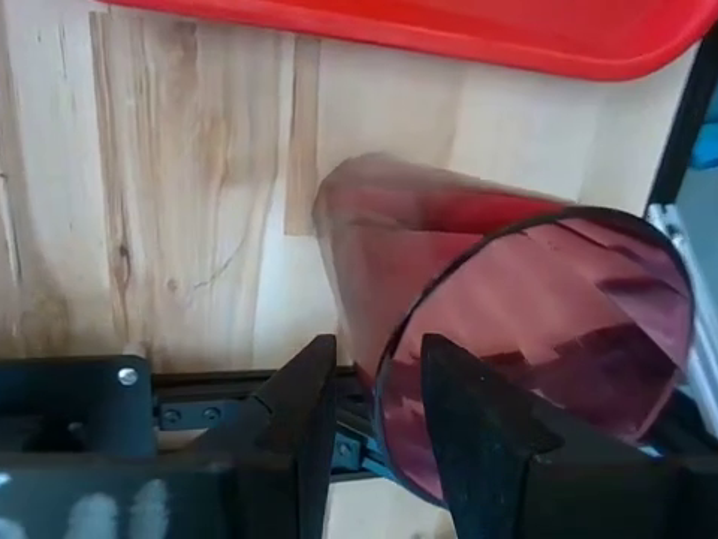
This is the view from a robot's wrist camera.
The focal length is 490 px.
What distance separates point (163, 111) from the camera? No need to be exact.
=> about 22cm
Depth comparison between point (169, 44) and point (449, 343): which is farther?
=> point (169, 44)
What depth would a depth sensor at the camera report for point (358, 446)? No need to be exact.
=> about 24cm
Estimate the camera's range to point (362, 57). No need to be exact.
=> about 23cm
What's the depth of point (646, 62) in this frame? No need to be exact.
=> about 26cm
